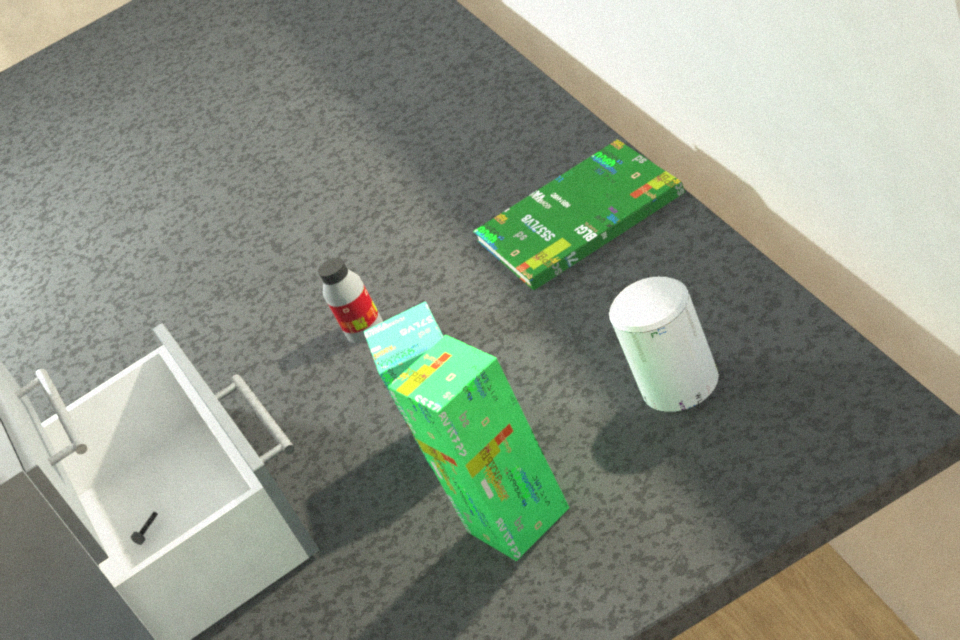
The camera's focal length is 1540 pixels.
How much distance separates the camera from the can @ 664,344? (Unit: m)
I'd estimate 1.38 meters.
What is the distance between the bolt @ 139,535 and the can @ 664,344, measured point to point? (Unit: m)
0.57 meters or so.
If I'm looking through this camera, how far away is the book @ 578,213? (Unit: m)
The book @ 578,213 sits about 1.71 meters away.
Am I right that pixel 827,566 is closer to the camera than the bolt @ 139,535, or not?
Nope
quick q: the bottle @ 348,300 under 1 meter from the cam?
Nope
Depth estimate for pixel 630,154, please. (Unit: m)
Roughly 1.76 meters.
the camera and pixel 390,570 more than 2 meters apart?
Nope
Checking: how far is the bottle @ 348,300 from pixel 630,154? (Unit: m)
Close to 0.37 meters.
